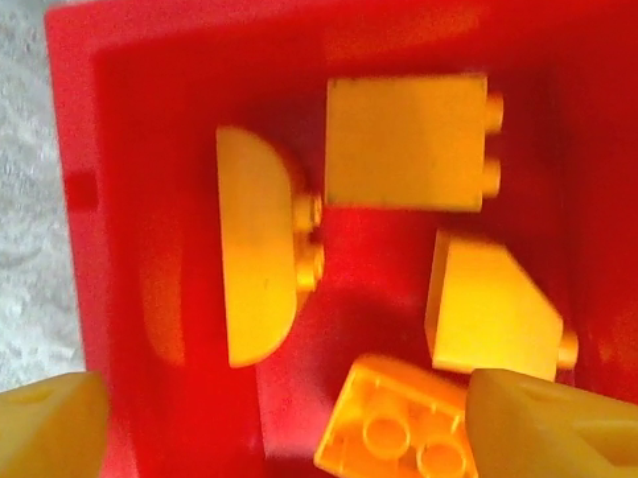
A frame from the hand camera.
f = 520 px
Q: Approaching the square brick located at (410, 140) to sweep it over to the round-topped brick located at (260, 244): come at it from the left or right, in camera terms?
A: Right.
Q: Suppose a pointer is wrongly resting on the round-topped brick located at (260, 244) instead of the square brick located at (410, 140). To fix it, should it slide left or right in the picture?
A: Right.
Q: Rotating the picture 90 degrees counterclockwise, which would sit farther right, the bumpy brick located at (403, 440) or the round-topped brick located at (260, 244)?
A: The bumpy brick.
